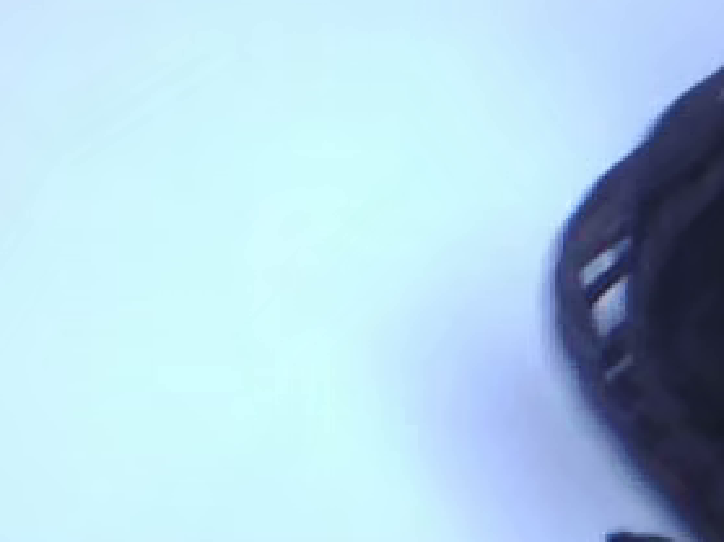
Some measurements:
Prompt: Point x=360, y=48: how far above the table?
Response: It's 0.0 centimeters up.

